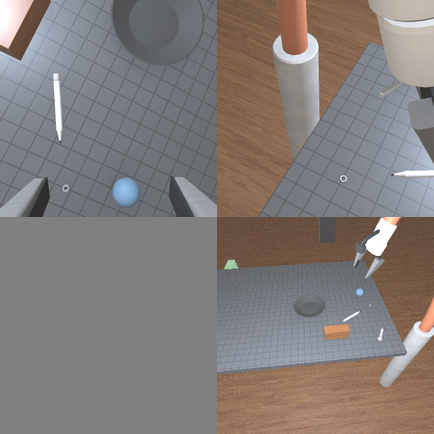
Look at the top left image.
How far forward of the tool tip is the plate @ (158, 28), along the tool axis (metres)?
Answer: approx. 0.272 metres
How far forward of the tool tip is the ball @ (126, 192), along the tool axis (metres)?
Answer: approx. 0.141 metres
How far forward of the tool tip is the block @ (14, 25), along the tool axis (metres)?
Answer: approx. 0.182 metres
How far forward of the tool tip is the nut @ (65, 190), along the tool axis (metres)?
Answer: approx. 0.162 metres
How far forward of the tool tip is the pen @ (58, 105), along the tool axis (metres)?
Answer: approx. 0.197 metres
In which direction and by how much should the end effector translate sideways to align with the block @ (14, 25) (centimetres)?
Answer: left: 12.5 centimetres
